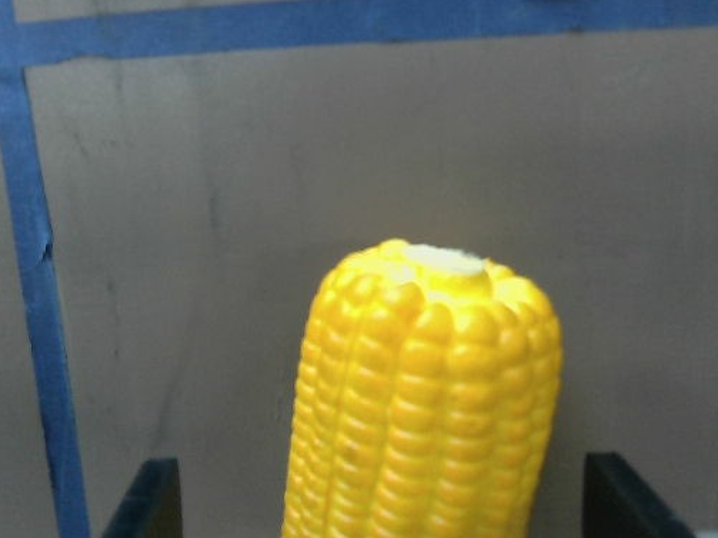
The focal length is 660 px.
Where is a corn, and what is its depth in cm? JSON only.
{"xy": [427, 383], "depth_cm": 10.8}
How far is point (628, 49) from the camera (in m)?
0.135
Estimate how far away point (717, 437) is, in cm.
15.0
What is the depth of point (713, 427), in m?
0.149
